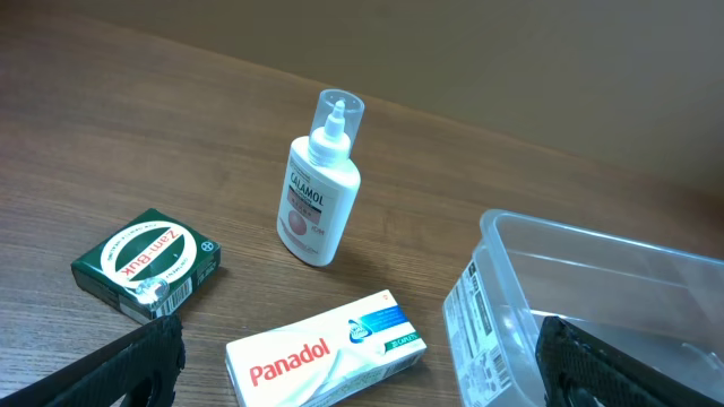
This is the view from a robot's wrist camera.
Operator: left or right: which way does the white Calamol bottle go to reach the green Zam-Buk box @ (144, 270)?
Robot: left
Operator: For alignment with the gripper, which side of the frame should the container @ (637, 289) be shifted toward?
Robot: left
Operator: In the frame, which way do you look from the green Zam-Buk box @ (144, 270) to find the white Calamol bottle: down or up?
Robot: up
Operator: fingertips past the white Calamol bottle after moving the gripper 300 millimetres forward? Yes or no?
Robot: Yes
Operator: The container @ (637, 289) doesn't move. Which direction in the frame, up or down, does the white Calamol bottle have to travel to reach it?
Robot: down
